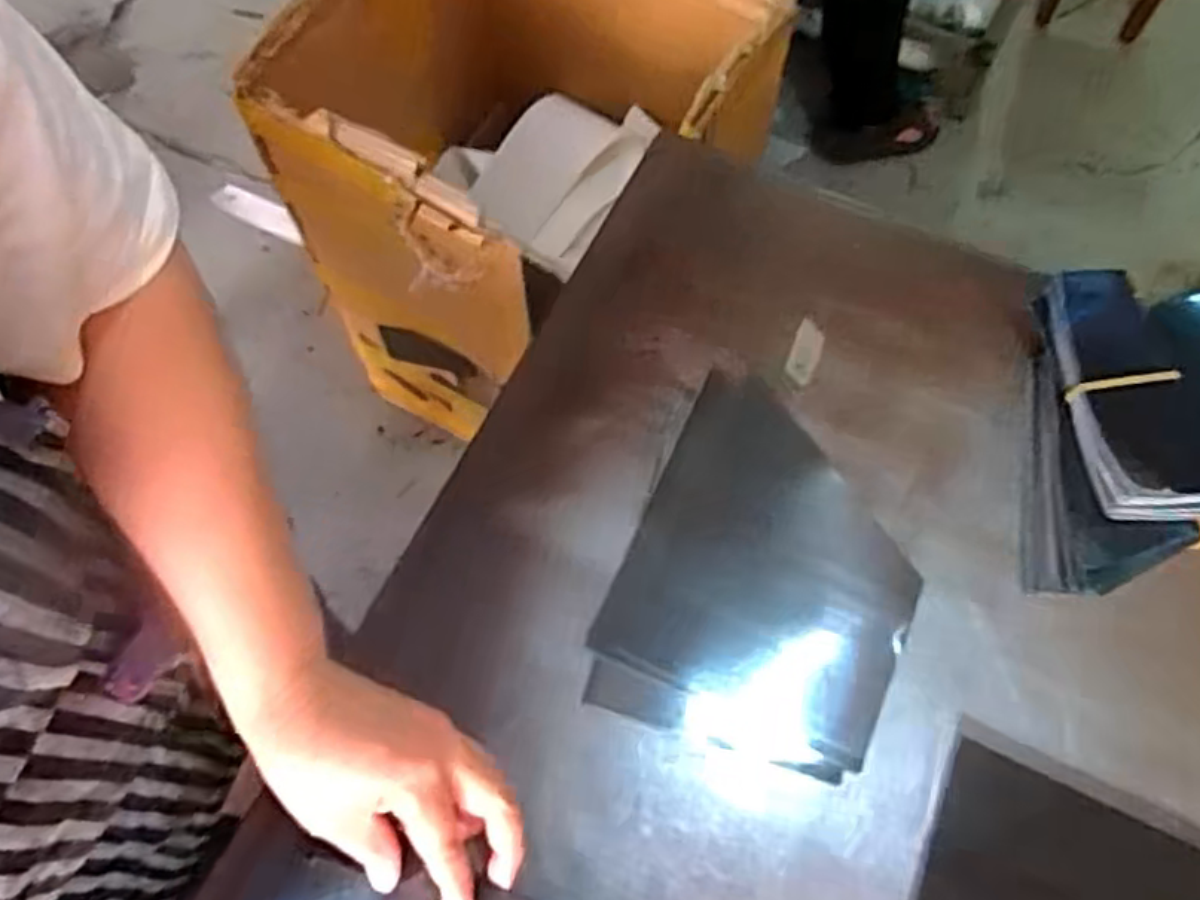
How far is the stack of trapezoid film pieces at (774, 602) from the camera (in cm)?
54.7
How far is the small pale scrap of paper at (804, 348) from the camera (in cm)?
62.7
